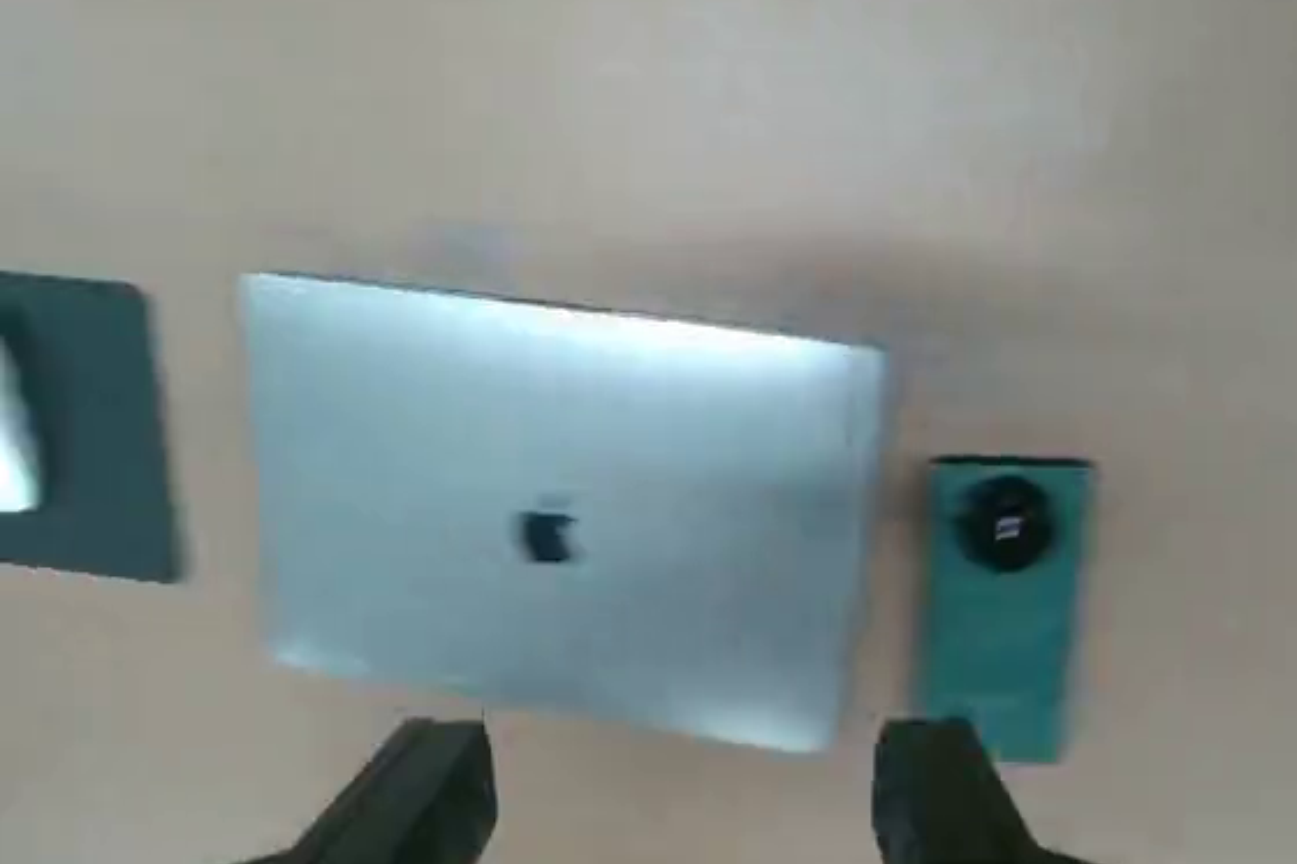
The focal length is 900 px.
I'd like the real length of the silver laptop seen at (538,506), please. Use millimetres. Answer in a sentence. It measures roughly 303 mm.
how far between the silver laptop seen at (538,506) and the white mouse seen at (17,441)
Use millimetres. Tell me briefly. About 281 mm, straight-line.
